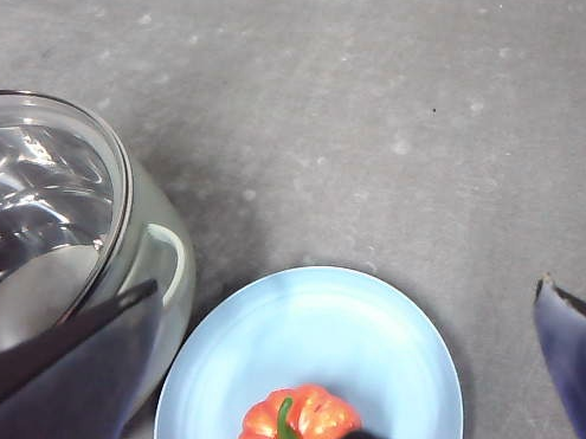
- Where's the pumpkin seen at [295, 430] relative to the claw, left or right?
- Left
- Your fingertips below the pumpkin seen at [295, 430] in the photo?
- No
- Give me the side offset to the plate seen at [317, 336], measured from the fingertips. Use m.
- Left: 0.024 m
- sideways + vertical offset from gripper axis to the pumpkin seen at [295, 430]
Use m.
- Left: 0.031 m, then down: 0.168 m
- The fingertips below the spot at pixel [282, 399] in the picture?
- No
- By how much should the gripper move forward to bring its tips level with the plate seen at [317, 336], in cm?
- 21.5 cm
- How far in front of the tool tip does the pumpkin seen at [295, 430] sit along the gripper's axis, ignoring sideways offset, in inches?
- 4.8 in
